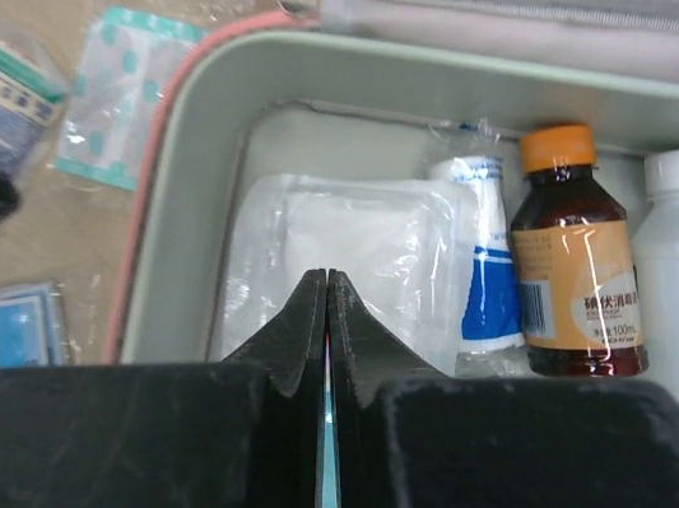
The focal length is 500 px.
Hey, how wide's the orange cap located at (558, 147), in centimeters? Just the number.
1.6
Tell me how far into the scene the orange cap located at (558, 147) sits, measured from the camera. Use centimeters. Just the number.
19.7
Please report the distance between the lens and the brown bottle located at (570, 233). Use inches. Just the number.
7.4
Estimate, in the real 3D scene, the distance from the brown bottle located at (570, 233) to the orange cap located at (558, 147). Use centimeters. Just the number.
3.6
